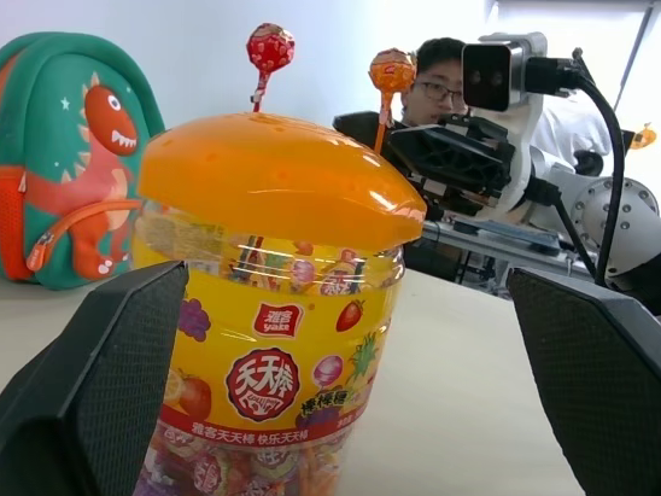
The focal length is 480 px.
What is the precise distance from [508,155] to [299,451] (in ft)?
0.694

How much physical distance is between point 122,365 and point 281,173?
0.120 m

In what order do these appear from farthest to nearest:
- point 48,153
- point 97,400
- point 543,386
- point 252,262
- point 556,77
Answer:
point 48,153
point 556,77
point 252,262
point 543,386
point 97,400

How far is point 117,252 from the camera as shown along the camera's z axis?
46.9 centimetres

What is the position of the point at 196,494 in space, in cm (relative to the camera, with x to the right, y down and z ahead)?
(-6.2, 11.4, 21.7)

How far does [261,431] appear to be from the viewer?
0.658 feet

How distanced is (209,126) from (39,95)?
289mm

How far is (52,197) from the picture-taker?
406 mm

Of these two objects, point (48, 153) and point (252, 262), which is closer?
point (252, 262)

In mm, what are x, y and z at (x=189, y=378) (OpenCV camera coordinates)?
(-60, 55, 199)

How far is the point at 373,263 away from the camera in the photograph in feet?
0.649

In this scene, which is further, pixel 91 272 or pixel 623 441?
pixel 91 272

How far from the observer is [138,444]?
0.073 metres

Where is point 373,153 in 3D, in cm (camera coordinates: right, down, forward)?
(1.8, -4.0, 20.5)

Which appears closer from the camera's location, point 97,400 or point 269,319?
point 97,400

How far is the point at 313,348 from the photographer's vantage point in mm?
193

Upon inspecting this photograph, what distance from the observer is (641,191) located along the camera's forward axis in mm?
337

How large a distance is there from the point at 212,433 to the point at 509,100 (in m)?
0.250

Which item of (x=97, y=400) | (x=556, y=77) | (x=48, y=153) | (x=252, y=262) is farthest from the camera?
(x=48, y=153)

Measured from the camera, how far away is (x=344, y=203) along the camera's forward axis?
0.598 feet

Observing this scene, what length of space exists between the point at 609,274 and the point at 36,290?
487mm

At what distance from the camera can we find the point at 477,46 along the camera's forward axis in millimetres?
297

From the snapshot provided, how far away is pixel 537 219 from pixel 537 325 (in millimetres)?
283
